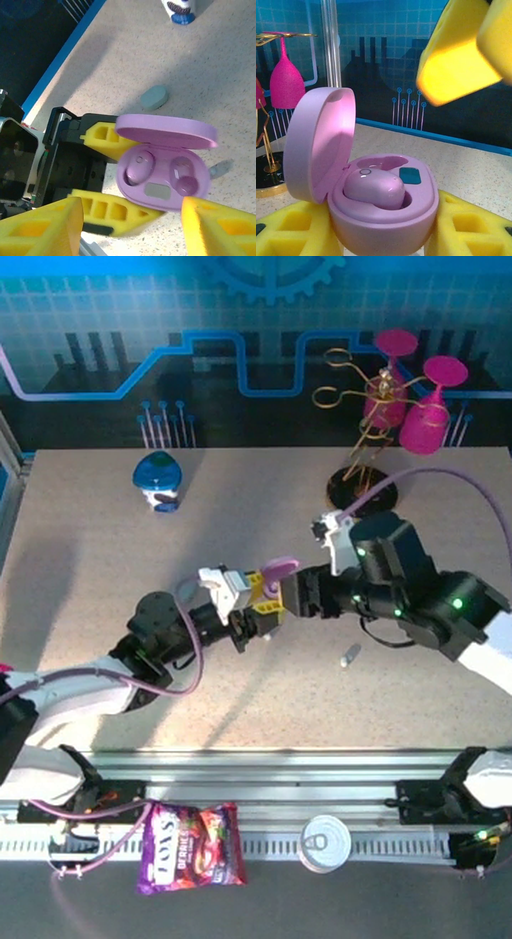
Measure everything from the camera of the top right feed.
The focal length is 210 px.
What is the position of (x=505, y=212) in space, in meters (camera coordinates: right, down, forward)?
(0.228, 0.158, 0.389)

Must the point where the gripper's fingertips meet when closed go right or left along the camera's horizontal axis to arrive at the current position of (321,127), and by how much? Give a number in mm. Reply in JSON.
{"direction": "left", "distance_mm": 22}

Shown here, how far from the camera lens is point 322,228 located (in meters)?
0.068

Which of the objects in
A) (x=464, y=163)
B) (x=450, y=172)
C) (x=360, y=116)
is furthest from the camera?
(x=360, y=116)

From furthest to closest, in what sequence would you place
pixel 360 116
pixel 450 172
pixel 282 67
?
pixel 360 116
pixel 450 172
pixel 282 67

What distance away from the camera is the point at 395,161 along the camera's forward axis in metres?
0.101

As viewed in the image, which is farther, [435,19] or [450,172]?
[435,19]

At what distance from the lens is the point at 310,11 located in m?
0.673

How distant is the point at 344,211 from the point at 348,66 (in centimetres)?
77.7

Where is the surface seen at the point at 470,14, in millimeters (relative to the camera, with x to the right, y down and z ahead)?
(41, -54, 99)

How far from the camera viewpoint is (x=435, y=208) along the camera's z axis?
0.068 meters

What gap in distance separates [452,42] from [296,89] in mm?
458

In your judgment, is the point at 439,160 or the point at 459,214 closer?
the point at 459,214

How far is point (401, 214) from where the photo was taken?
5.9cm

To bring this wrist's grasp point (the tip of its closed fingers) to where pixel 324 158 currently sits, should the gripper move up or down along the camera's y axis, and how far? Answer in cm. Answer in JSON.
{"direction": "up", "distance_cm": 2.3}

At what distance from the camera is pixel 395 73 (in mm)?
709

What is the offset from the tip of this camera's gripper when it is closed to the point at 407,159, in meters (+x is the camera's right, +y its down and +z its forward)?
(0.011, -0.019, 0.005)

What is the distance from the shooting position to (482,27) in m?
0.049

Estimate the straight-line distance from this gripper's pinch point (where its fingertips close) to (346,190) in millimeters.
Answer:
30

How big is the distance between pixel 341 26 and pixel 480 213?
0.789m

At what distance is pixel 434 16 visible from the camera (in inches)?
23.29

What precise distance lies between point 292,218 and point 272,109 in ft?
2.086

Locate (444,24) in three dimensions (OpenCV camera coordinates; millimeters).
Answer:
(29, -49, 98)

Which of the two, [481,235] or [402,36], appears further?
[402,36]

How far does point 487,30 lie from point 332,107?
5.8 cm

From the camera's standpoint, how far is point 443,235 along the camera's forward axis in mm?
65

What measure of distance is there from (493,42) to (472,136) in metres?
0.675
